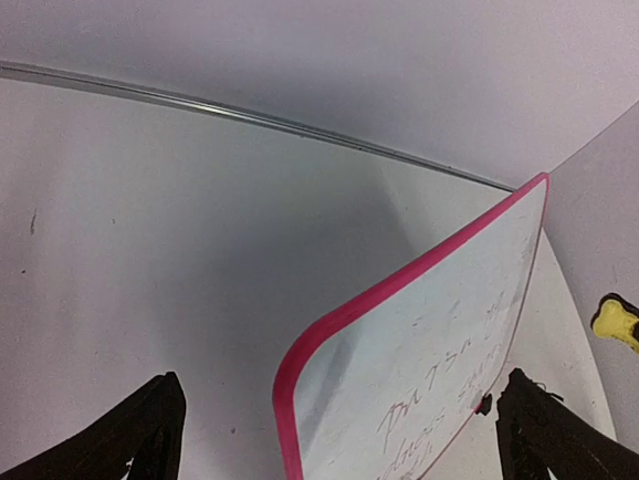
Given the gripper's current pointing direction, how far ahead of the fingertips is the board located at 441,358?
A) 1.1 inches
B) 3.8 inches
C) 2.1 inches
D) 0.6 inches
B)
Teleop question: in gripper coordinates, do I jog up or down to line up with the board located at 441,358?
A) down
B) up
A)
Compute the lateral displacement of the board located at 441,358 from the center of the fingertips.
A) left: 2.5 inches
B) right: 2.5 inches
B)
